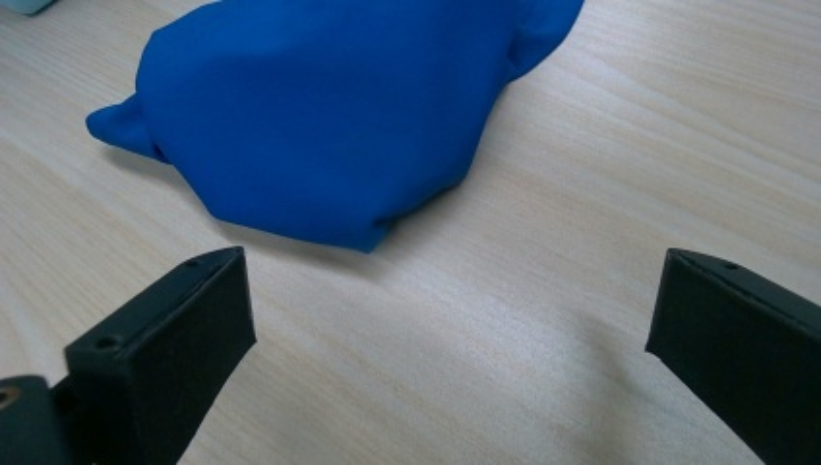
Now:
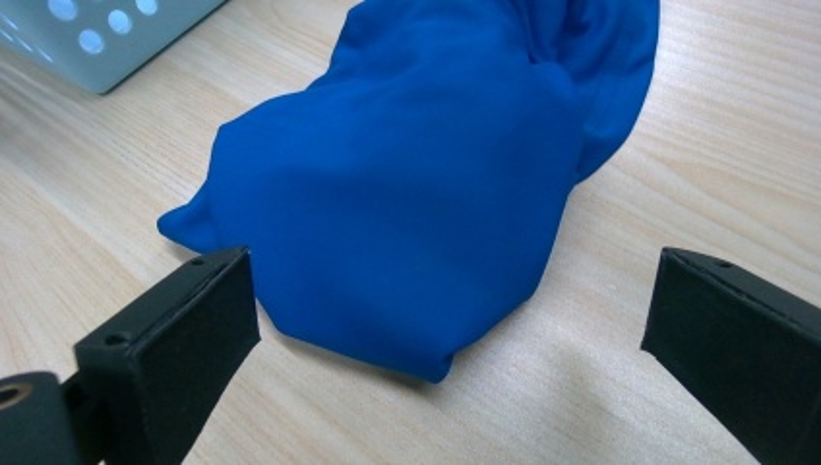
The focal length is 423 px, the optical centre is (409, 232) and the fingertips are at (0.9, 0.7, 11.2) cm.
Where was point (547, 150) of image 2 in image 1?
[476, 28]
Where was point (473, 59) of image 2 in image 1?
out of view
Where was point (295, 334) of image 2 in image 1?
[228, 216]
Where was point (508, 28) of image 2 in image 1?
out of view
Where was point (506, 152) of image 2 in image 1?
[434, 29]
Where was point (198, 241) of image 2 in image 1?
[131, 137]
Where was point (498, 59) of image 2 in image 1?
out of view
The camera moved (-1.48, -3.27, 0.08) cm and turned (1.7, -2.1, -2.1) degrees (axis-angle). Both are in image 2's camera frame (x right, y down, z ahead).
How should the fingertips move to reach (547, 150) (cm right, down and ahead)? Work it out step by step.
In image 1: (476, 28)
Lens distortion: small
With the camera's turn undone = (476, 28) rotated by (-1.7, 2.1, 2.1) degrees = (498, 45)
Shift in y = 45 - 150 = -105 px
Pixels from centre = 45 - 232 = -187 px
Depth = (focal length * move down - pixels from centre * move ahead) / shift = (423 * (-3.27) - (-187) * 0.08) / (-105) = (-1383.21 - (-14.96)) / (-105) = -1368.25 / (-105) = 13.0 cm
Right of the camera = (x - centre x) * depth / focal length = (547 - 409) * 13.0 / 423 = 4.2 cm
Down from the camera = (y - centre y) * depth / focal length = (150 - 232) * 13.0 / 423 = -2.5 cm
From the fingertips = (right, down, depth) - fingertips = (4.2, -2.5, 13.0) - (0.9, 0.7, 11.2) = (3.3, -3.2, 1.8) cm
If I closed now, would that point be between the fingertips? no
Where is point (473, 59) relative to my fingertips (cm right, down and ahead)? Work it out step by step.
In image 1: out of view, so can't triangulate
Estimated depth ~ 13.3 cm
Right of the camera = (x - centre x) * depth / focal length = (473 - 409) * 13.3 / 423 = 2.0 cm
Down from the camera = (y - centre y) * depth / focal length = (59 - 232) * 13.3 / 423 = -5.4 cm
From the fingertips = (right, down, depth) - fingertips = (2.0, -5.4, 13.3) - (0.9, 0.7, 11.2) = (1.1, -6.1, 2.1) cm
If I closed now, would that point be between the fingertips? no
